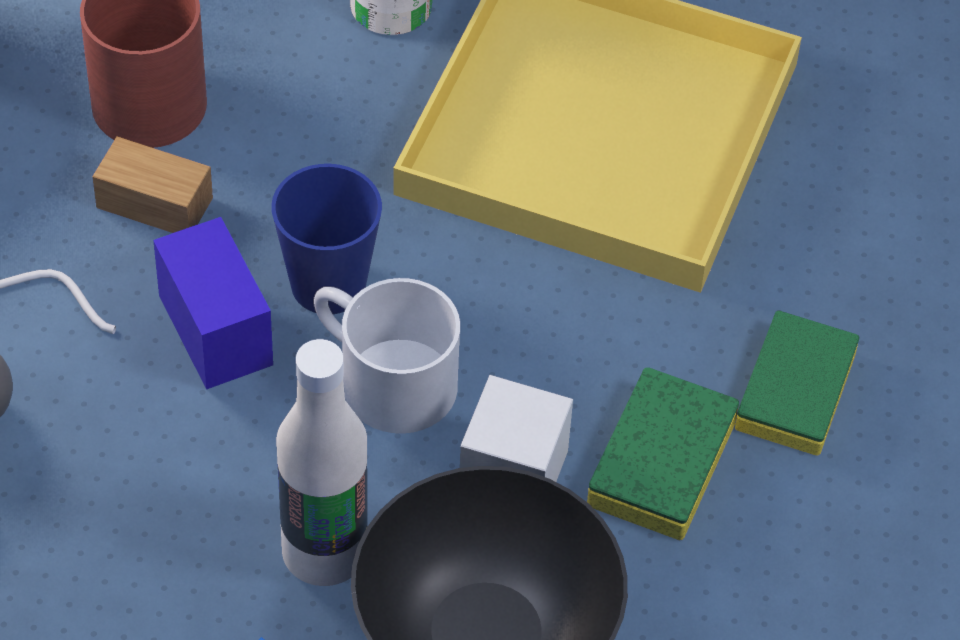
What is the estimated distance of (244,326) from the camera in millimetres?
2008

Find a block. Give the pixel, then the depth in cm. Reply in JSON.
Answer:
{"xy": [214, 302], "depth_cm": 201.0}

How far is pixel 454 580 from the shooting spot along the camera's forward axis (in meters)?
1.951

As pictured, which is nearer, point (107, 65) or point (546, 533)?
point (546, 533)

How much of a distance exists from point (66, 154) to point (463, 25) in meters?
0.339

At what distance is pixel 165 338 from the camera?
207.3 centimetres

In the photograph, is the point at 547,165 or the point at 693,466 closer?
the point at 693,466

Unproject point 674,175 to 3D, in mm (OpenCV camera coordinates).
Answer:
(151, -112, 2176)

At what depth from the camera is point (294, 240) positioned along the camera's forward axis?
2.012 meters

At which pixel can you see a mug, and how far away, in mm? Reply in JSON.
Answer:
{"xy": [396, 352], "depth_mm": 2067}

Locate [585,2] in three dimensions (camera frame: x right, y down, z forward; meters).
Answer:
(0.086, -0.258, 2.281)

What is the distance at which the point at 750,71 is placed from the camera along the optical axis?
2.242 metres

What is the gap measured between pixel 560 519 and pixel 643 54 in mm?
475

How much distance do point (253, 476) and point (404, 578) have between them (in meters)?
0.146

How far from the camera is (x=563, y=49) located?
2250 millimetres

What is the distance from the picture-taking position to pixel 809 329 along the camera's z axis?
2.066 m

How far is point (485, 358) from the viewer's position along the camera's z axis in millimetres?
2071

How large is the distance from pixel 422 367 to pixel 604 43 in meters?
0.407
